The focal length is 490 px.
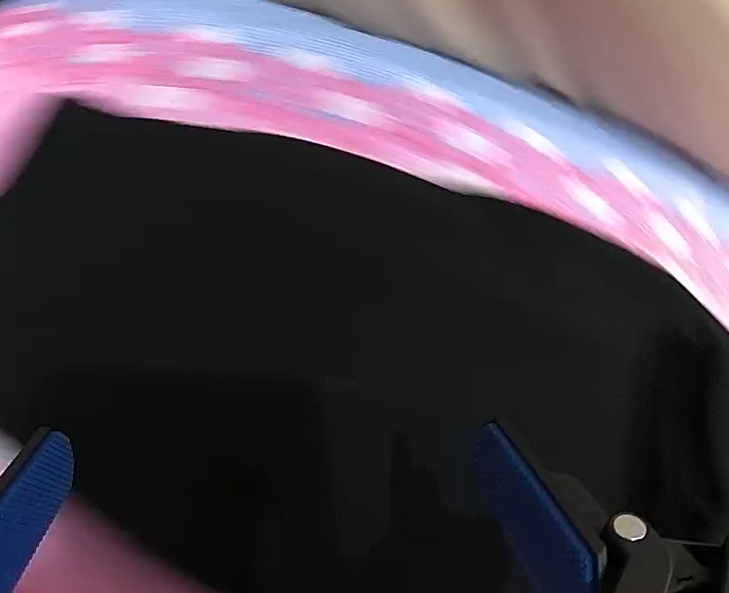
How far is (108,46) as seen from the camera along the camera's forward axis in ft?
1.026

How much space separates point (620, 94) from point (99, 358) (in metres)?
0.468

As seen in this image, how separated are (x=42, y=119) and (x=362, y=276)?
0.173m

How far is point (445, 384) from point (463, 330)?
0.026 m

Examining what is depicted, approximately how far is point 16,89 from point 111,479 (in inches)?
11.06

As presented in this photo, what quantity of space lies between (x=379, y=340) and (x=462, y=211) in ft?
0.277

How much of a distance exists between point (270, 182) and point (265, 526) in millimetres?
137

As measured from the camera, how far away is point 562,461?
0.184 metres

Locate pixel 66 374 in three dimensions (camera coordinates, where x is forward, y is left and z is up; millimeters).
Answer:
(140, 97, -27)

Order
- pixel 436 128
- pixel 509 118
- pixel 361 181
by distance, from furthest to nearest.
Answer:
pixel 509 118 > pixel 436 128 > pixel 361 181

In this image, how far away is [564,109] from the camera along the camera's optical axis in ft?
1.433

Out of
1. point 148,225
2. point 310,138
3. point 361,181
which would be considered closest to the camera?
point 148,225

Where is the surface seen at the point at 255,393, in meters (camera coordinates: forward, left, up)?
(0.159, 0.035, -0.032)

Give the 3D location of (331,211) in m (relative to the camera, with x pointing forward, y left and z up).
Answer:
(0.207, 0.013, 0.036)

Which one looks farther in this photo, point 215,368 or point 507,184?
point 507,184

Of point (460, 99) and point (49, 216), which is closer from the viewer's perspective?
point (49, 216)

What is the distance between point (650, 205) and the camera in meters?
0.383

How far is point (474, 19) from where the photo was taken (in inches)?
15.41

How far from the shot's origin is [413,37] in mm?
425

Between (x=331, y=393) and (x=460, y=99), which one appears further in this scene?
(x=460, y=99)

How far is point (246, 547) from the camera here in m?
0.132

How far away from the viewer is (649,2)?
288 mm

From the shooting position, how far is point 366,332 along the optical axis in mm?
185
